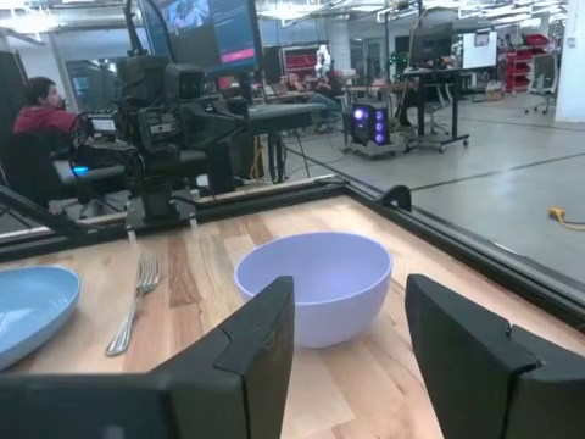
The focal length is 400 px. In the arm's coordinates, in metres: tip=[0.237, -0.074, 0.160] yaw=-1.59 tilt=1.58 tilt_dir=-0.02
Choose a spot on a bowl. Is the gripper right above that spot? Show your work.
Bowl: at (338, 262)
Spot straight below the gripper: below the image
Gap right in the image: about 0.010 m
Gap up in the image: about 0.298 m
Image right, in the arm's axes = (cos(yaw), sin(yaw)) = (cos(-1.59), sin(-1.59)) = (-0.019, -1.000)
Image up, in the arm's axes = (-sin(yaw), cos(yaw)) = (1.000, -0.019)
Move = gap right * image right + gap up * image up = 0.010 * (-0.019, -1.000) + 0.298 * (1.000, -0.019) = (0.298, -0.016) m
Target = tip + move = (0.237, -0.074) + (0.298, -0.016) = (0.535, -0.090) m
Length of the move = sqrt(0.298^2 + (-0.016)^2) = 0.298 m
Lined up (within 0.02 m)? 0.298 >= 0.02, so no
